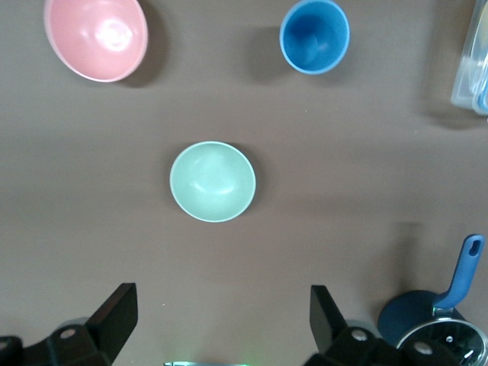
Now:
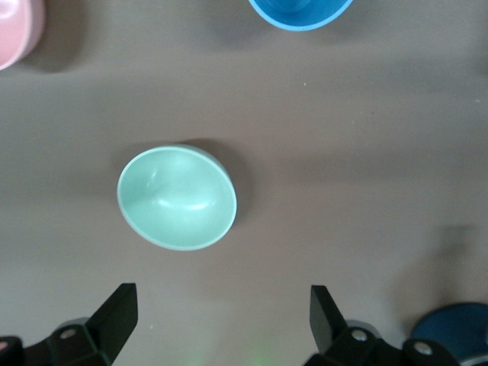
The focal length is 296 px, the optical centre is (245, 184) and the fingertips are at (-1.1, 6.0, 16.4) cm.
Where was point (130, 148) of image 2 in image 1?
[181, 145]
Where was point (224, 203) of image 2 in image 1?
[244, 190]
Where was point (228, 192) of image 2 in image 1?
[250, 180]
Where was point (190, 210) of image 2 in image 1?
[217, 194]
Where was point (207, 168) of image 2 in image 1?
[236, 162]
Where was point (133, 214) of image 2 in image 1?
[176, 190]
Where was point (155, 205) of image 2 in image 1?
[192, 187]
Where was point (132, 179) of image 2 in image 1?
[183, 163]
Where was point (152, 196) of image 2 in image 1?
[190, 180]
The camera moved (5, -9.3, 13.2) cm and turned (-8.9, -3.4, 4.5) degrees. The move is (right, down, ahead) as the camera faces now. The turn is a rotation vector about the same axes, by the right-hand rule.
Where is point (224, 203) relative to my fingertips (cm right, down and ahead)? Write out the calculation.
In image 1: (244, 190)
Lens distortion: small
Corrected for the turn = (244, 190) rotated by (8.9, 3.4, -4.5) degrees = (260, 143)
Parallax in y = 143 − 203 = -60 px
Pixels from centre = 143 − 184 = -41 px
Depth = (focal length × move down − pixels from centre × move ahead) ÷ parallax = (296 × (-9.3) − (-41) × 13.2) ÷ (-60) = (-2752.8 − (-541.2)) ÷ (-60) = -2211.6 ÷ (-60) = 36.9 cm
Right of the camera ≈ -2.7 cm
Down from the camera ≈ 2.5 cm
From the fingertips = (right, down, depth) − fingertips = (-2.7, 2.5, 36.9) − (-1.1, 6.0, 16.4) = (-1.6, -3.5, 20.5) cm
Between the fingers? no
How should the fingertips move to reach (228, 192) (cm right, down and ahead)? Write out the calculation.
In image 1: (250, 180)
Lens distortion: small
Corrected for the turn = (250, 180) rotated by (8.9, 3.4, -4.5) degrees = (266, 132)
Parallax in y = 132 − 192 = -60 px
Pixels from centre = 132 − 184 = -52 px
Depth = (focal length × move down − pixels from centre × move ahead) ÷ parallax = (296 × (-9.3) − (-52) × 13.2) ÷ (-60) = (-2752.8 − (-686.4)) ÷ (-60) = -2066.4 ÷ (-60) = 34.4 cm
Right of the camera = (x − centre x) × depth ÷ focal length = (228 − 245) × 34.4 ÷ 296 = -2.0 cm
Down from the camera = (y − centre y) × depth ÷ focal length = (192 − 184) × 34.4 ÷ 296 = 0.9 cm
From the fingertips = (right, down, depth) − fingertips = (-2.0, 0.9, 34.4) − (-1.1, 6.0, 16.4) = (-0.9, -5.1, 18.0) cm
Between the fingers? no
